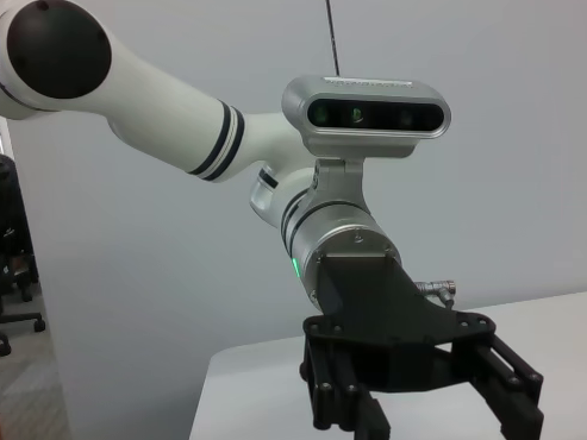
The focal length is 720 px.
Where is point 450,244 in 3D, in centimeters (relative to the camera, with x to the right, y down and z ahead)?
(19.7, 3.1, 90.2)

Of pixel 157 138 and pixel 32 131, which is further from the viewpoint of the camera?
pixel 32 131

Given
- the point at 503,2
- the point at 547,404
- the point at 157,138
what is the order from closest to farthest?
the point at 157,138
the point at 547,404
the point at 503,2

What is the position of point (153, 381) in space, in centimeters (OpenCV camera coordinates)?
(-17.9, 20.6, 93.7)

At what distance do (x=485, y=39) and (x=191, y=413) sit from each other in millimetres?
595

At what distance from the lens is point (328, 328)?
358mm

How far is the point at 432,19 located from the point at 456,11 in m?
0.029

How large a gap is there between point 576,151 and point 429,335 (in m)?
0.614

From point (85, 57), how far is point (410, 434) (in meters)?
0.421

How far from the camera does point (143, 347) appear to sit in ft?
3.042

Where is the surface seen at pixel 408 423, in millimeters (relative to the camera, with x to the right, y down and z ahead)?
(105, 186, 662)

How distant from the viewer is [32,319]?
3.197 meters

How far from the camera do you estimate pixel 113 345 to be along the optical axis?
92.5 cm

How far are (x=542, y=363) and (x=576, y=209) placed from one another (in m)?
0.243

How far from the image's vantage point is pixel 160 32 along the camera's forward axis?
0.837m

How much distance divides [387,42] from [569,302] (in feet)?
1.298

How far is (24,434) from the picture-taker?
2084 mm

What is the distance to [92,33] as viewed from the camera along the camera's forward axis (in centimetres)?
43.7

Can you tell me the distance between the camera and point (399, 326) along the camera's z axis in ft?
1.183

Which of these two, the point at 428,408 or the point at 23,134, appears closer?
the point at 428,408

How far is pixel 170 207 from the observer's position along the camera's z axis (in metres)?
0.889

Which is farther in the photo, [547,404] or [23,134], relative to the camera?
[23,134]

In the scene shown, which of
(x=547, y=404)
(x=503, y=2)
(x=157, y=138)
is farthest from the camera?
(x=503, y=2)
